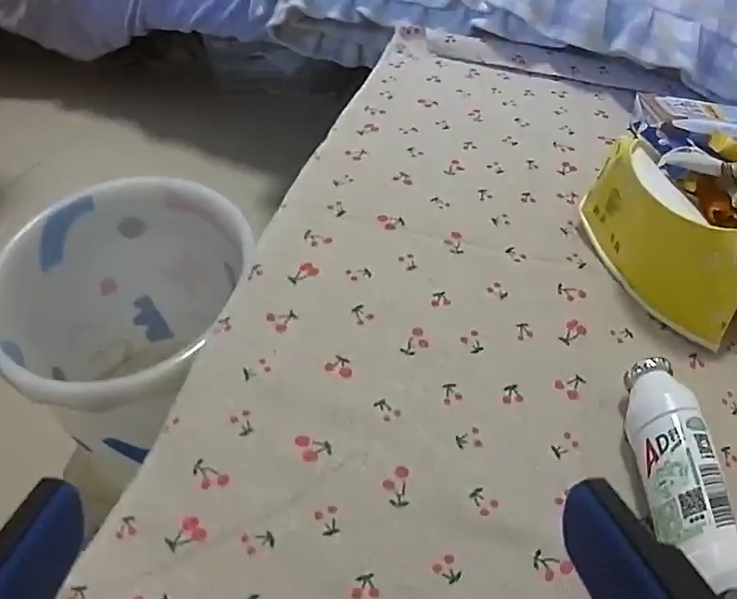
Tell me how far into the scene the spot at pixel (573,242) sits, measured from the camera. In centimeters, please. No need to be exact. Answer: approx. 34cm
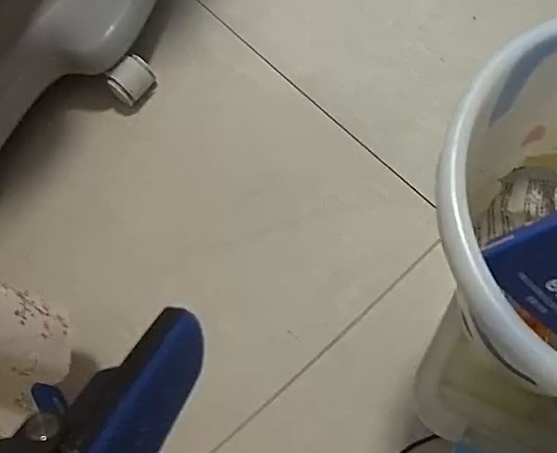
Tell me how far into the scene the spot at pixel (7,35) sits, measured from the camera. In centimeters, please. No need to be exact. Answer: approx. 68cm
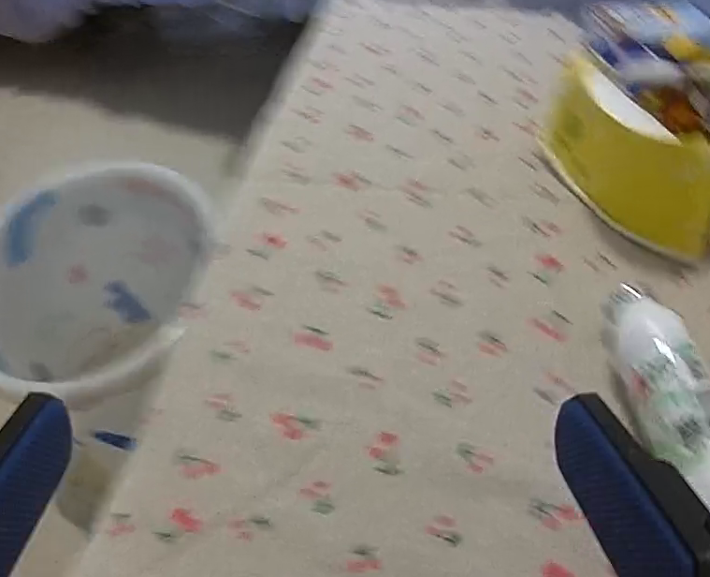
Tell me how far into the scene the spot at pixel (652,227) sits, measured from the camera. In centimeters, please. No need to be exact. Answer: approx. 28cm
